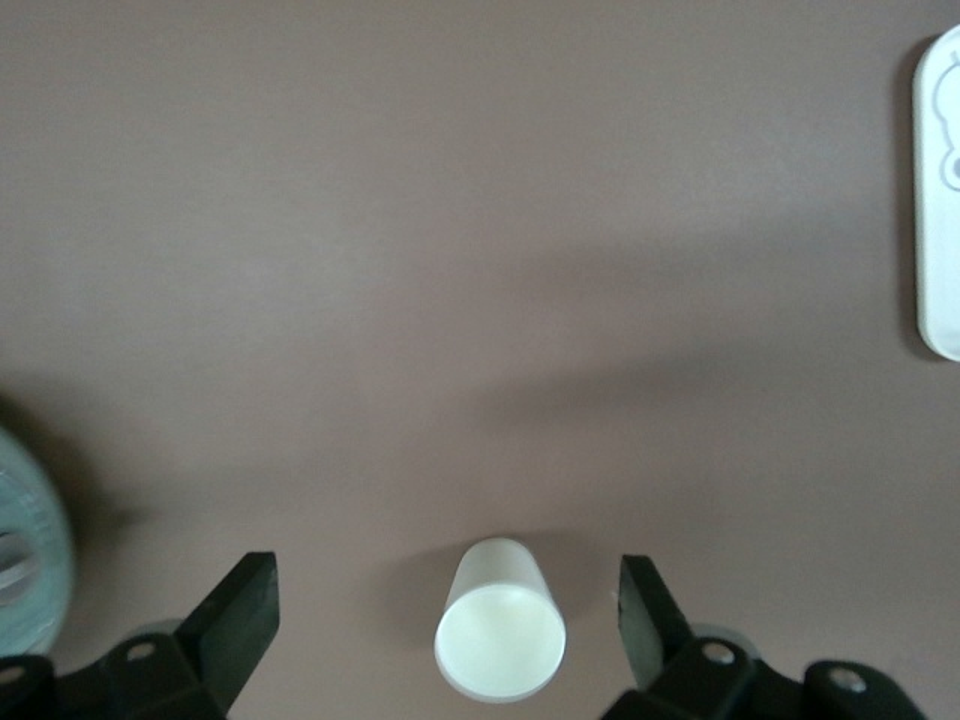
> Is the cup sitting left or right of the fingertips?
That's right.
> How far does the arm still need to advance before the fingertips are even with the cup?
Approximately 17.2 cm.
